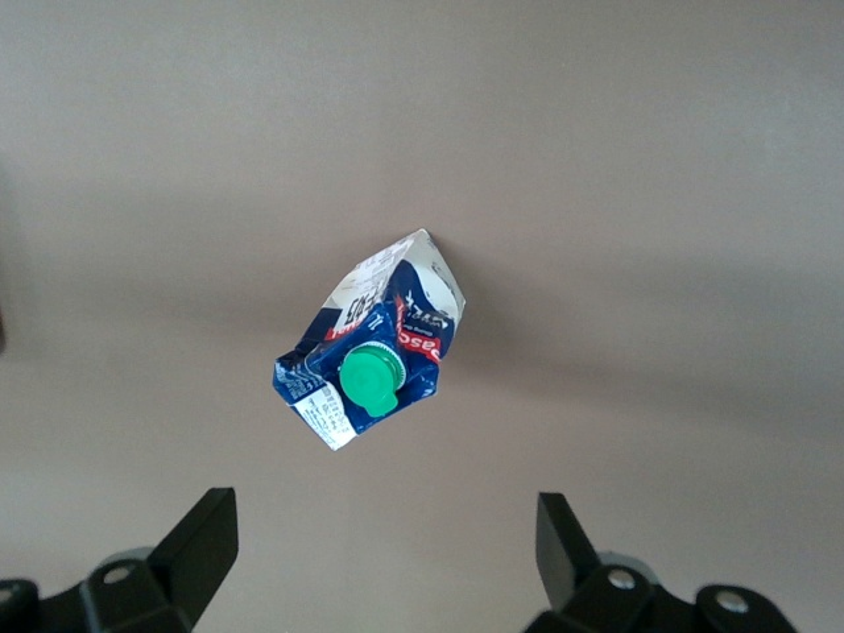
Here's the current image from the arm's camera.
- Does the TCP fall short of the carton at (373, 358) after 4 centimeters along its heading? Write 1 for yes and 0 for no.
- 1
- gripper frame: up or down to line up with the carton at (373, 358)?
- up
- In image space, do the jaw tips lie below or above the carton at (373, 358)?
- below
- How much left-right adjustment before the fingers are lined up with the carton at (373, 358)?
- 14 millimeters to the left
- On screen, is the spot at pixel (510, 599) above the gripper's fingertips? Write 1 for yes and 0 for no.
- 0
